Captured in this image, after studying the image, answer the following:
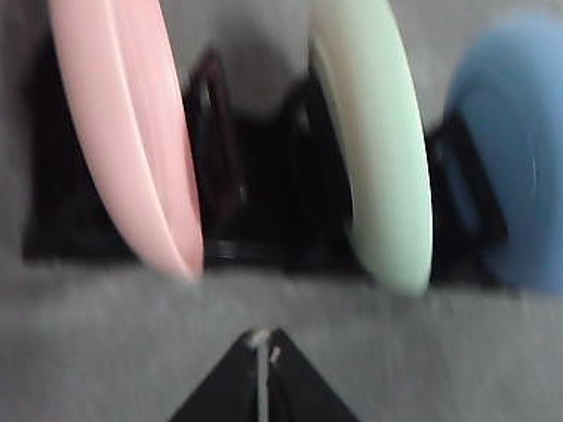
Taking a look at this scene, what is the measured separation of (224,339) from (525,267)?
198 mm

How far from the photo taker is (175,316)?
36.8cm

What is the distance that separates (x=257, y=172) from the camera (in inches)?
17.48

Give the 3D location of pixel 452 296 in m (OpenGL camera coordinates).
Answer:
(0.128, -0.064, -0.509)

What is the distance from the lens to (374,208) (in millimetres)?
335

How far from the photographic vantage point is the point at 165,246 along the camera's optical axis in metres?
0.263

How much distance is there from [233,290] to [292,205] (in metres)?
0.074

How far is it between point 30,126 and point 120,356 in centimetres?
13.9

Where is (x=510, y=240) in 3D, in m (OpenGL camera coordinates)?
(0.148, -0.019, -0.442)

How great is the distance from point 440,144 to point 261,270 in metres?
0.180

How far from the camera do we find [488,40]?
448 millimetres

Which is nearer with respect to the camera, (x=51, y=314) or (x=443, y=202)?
(x=51, y=314)

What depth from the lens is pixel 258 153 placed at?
452 millimetres

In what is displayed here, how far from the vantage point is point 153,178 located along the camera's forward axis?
0.795ft

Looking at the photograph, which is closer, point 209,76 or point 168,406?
point 168,406

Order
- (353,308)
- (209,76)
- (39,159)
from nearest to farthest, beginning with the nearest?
1. (39,159)
2. (209,76)
3. (353,308)

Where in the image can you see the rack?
(254,182)

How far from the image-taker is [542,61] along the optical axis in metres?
0.402
